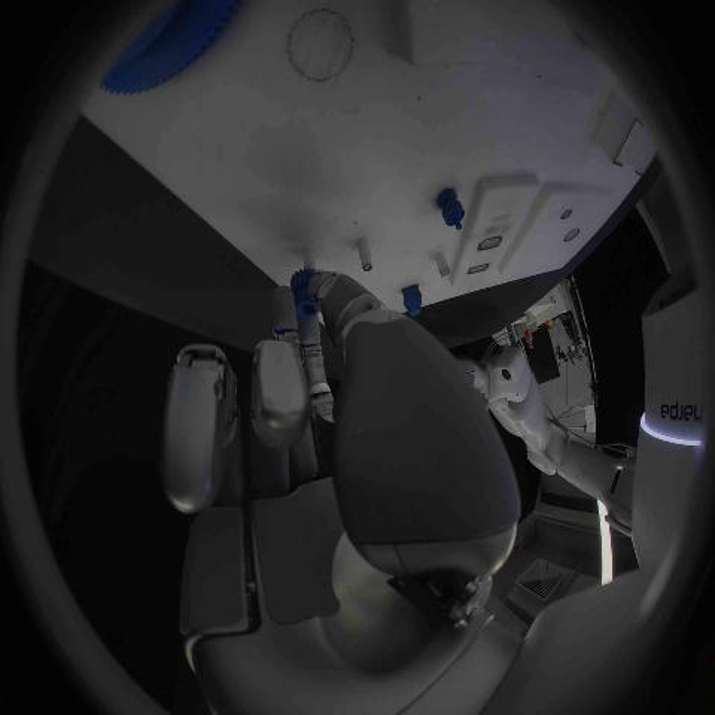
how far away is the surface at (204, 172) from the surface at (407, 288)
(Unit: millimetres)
Best guess: 194 mm.
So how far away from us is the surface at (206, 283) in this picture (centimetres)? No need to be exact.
Around 13 cm.
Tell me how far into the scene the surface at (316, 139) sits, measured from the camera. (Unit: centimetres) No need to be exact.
7 cm or so.
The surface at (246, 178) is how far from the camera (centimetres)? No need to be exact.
The depth is 7 cm.
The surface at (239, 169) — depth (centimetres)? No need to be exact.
The surface at (239, 169) sits about 7 cm away.
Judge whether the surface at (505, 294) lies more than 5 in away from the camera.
yes
